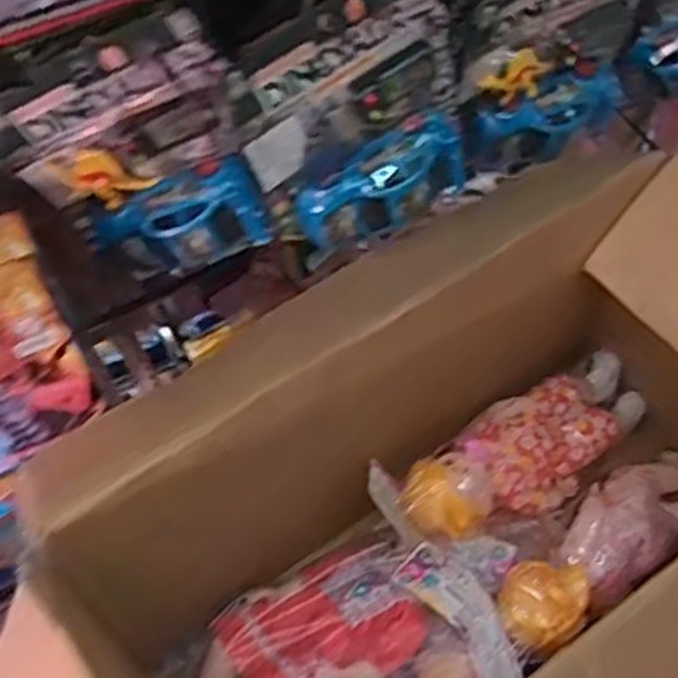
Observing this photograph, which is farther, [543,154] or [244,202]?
[543,154]

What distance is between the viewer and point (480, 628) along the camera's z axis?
2.594 feet

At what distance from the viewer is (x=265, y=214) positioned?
76.0 centimetres

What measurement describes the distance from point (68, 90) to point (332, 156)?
0.214 meters

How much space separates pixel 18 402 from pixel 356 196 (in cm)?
33.7

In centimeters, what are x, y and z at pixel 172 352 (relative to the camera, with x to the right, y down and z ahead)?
(-32.5, 3.6, 165.8)

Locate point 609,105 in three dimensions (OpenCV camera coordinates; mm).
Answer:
(265, -220, 853)

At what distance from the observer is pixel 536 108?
829 mm

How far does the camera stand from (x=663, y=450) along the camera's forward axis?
38.39 inches

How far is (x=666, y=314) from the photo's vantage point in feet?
2.476

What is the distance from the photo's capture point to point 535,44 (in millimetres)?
799

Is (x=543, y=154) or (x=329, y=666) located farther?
(x=543, y=154)

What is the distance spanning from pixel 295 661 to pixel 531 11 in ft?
2.006

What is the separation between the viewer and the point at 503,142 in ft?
2.839

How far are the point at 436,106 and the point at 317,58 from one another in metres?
0.136

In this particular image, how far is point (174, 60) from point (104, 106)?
2.70 inches

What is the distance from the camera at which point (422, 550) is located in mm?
805

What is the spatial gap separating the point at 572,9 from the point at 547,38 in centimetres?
3.0

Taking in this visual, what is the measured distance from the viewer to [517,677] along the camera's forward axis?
73.1cm

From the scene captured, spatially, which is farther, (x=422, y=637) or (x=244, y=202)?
(x=422, y=637)

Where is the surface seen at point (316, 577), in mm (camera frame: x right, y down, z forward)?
(-23, 254, 851)
